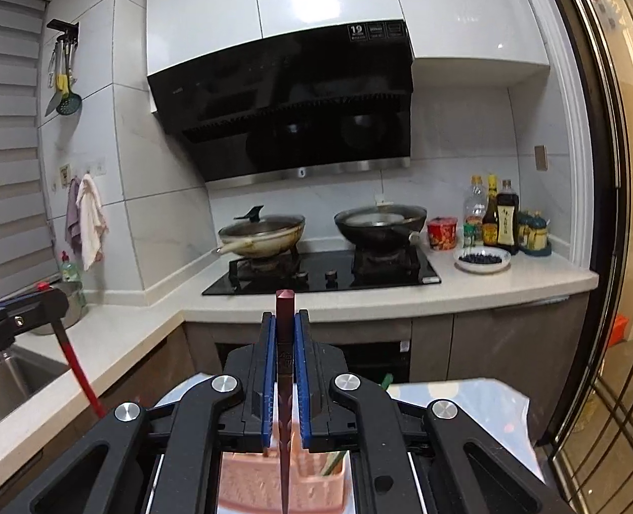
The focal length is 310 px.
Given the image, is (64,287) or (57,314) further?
(64,287)

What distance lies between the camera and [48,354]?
0.598 m

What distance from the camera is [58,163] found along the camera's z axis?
33.14 inches

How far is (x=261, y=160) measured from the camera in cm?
123.8

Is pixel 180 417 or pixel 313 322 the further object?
pixel 313 322

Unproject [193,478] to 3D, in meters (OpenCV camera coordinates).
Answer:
(-0.022, 0.043, 0.045)

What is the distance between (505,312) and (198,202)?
1.261 m

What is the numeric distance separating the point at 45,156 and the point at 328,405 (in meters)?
1.380

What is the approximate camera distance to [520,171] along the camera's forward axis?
1162 millimetres

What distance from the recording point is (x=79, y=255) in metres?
0.890

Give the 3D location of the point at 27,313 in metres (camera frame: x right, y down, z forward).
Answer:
(-0.148, 0.032, 0.109)

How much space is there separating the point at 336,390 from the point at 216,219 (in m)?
1.458

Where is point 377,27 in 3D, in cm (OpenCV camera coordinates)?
(20.1, -68.3, 74.5)

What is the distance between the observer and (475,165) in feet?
3.966

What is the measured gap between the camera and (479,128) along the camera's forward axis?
3.811 feet

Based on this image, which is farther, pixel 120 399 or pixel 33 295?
pixel 120 399

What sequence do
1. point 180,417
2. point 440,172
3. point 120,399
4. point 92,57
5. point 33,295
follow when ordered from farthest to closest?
1. point 440,172
2. point 92,57
3. point 120,399
4. point 33,295
5. point 180,417

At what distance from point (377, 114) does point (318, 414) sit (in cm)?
115.2

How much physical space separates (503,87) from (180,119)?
1361mm

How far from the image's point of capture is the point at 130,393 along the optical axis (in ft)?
2.083

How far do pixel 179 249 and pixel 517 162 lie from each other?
151.3 centimetres

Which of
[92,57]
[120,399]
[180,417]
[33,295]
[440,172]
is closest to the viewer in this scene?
[180,417]

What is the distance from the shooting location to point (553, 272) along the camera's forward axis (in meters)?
0.788
